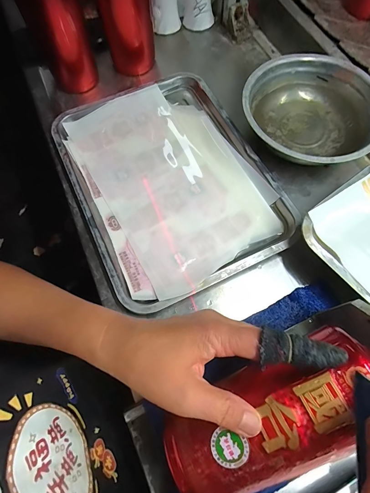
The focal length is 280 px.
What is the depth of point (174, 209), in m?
0.388
